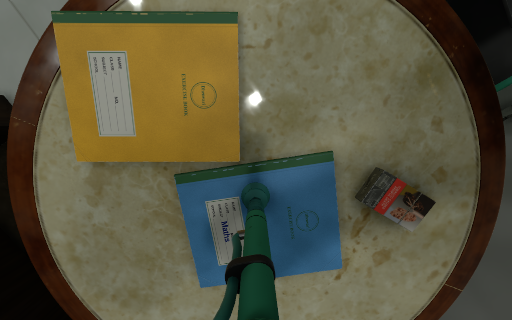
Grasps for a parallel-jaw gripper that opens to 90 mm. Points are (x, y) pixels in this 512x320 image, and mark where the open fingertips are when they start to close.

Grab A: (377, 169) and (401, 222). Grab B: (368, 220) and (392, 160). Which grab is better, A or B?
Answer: B

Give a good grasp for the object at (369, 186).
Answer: [[374, 220], [409, 174]]

